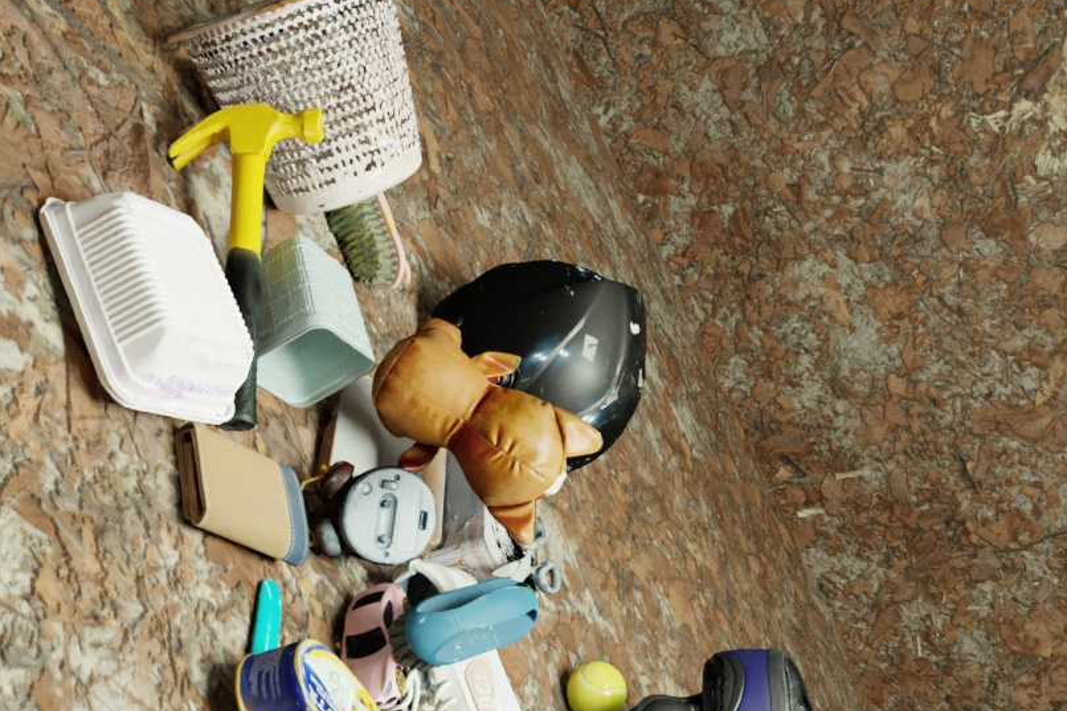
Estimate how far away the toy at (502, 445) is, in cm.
106.3
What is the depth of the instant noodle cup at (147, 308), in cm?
88.1
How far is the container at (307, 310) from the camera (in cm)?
104.9
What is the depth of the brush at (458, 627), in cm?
96.2
